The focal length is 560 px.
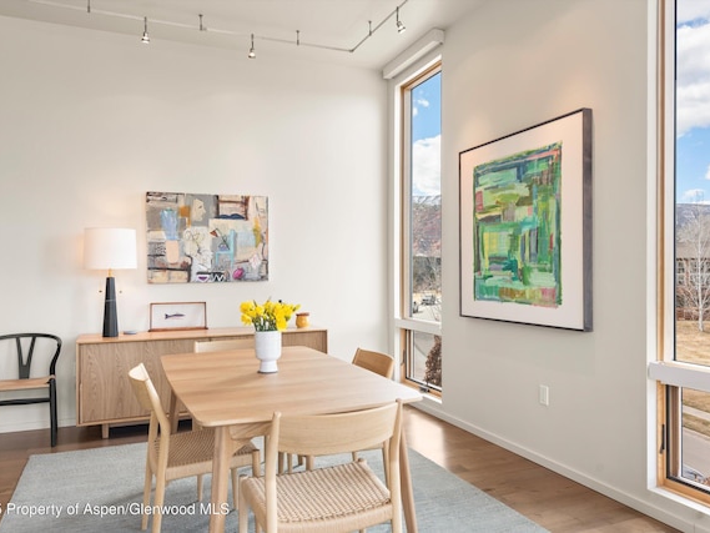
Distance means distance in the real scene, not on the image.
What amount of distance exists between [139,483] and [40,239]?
216 centimetres

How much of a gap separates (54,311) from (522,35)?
153 inches

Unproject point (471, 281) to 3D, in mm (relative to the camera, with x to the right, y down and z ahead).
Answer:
(832, 107, 4034)

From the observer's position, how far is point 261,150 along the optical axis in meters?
4.93

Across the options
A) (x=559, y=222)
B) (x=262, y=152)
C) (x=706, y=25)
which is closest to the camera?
(x=706, y=25)

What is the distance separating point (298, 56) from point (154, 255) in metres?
2.15

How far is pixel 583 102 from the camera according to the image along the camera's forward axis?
313 centimetres

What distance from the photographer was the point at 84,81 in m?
4.38

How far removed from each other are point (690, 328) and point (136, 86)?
13.8 ft

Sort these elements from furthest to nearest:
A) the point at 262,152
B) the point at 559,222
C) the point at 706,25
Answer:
the point at 262,152 → the point at 559,222 → the point at 706,25

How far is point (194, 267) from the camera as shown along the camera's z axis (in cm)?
465

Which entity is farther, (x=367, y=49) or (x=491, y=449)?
(x=367, y=49)

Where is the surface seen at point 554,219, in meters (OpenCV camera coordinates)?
(1.16, -0.28, 3.26)

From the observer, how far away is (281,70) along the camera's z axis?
5.01 meters

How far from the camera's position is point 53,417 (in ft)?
12.7

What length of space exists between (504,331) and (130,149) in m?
3.22

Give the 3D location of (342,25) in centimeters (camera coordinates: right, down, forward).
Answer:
(-10, -187, 436)

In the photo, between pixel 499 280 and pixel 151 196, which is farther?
pixel 151 196

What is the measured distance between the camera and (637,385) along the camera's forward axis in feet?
9.16

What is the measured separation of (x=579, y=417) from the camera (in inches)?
124

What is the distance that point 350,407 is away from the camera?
203cm

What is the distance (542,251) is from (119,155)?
3.30 meters

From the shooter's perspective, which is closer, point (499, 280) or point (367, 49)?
point (499, 280)
